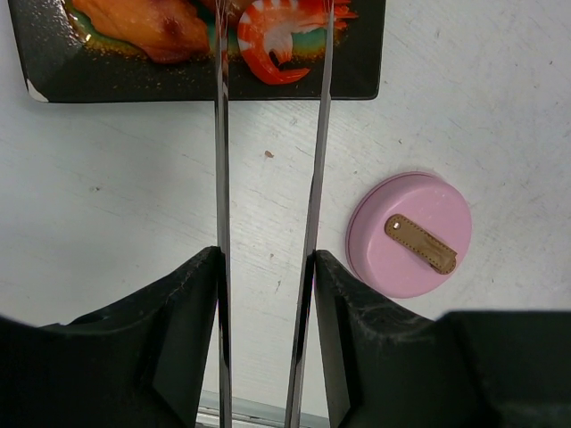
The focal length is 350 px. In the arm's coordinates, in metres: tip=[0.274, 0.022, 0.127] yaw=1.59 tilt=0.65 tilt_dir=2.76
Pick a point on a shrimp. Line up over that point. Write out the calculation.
Shrimp: pixel (268, 22)
Where the gripper would land: (228, 195)
Gap right in the image ~ 0.021 m
Gap up in the image ~ 0.107 m
Image right, in the arm's axes = (cos(yaw), sin(yaw)) = (cos(1.59), sin(1.59)) = (-0.019, 1.000)
Image up, in the arm's axes = (-sin(yaw), cos(yaw)) = (-1.000, -0.019)
Move = gap right * image right + gap up * image up = 0.021 * (-0.019, 1.000) + 0.107 * (-1.000, -0.019) = (-0.107, 0.019) m
Target = tip + move = (0.274, 0.022) + (-0.107, 0.019) = (0.167, 0.041) m
Length of the move = sqrt((-0.107)**2 + 0.019**2) = 0.109 m
Lined up before moving (within 0.02 m)? 0.109 >= 0.02, so no
